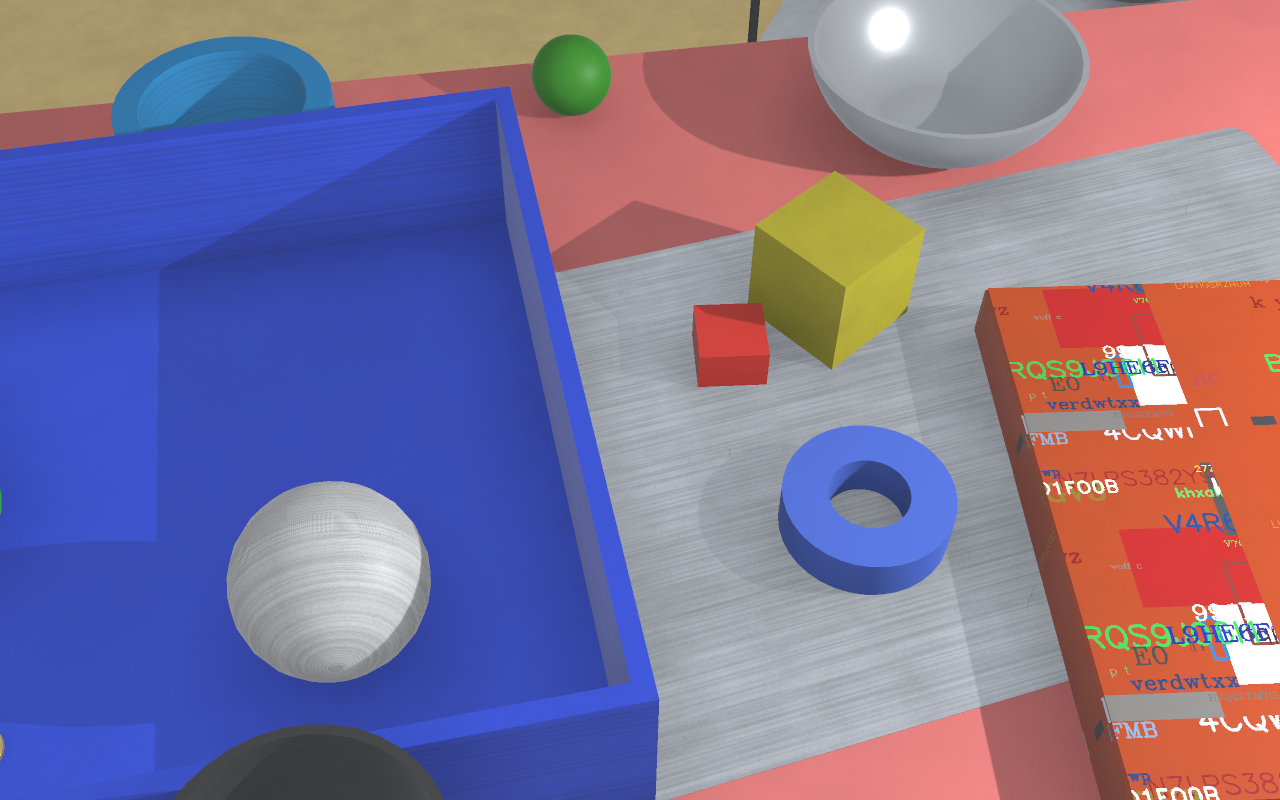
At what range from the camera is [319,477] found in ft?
1.85

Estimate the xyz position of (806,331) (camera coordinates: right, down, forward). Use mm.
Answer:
(72, -29, 604)

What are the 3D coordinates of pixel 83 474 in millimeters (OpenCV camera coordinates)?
(-223, 30, 563)

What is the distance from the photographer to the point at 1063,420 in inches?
21.85

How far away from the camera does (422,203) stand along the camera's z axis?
2.098 ft

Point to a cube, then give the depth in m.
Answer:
(834, 268), 0.574 m

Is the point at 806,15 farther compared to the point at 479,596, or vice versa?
the point at 806,15

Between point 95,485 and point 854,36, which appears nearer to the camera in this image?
point 95,485

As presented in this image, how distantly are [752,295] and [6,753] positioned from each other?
13.55 inches

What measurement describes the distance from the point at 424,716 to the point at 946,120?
15.80 inches

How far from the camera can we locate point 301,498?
475mm

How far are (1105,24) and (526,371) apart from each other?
39.6 centimetres

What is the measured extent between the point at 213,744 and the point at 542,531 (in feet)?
0.47

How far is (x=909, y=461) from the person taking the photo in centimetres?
55.0

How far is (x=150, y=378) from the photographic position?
596mm

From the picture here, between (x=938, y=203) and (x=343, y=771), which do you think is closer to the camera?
(x=343, y=771)

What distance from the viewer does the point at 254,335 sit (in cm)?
61.2

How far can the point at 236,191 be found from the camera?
2.009ft
